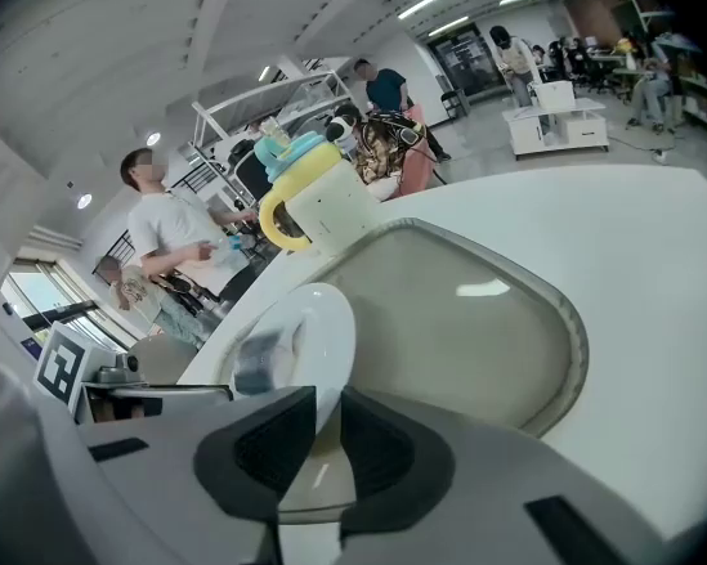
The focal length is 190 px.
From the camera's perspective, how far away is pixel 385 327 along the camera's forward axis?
15.5cm

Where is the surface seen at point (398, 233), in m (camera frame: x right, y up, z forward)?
(0.057, 0.062, 0.243)

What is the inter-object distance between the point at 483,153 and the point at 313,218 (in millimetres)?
2778

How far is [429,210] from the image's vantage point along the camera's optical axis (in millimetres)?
248

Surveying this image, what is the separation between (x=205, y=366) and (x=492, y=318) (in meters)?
0.47

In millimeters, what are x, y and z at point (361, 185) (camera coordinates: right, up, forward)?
(12, 136, 262)

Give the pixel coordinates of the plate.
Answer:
[313,319]

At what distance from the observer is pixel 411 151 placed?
1309 millimetres

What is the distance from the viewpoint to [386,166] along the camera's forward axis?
4.719 feet

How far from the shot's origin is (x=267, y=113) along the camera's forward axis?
1890mm

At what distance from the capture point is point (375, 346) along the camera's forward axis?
0.486ft

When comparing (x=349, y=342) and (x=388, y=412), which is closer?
(x=388, y=412)

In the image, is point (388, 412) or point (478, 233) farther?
point (478, 233)

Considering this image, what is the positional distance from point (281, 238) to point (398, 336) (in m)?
0.26

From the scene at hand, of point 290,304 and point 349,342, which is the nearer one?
point 349,342

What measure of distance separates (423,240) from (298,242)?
0.21 meters

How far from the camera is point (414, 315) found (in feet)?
0.49

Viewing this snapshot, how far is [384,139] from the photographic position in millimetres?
1325
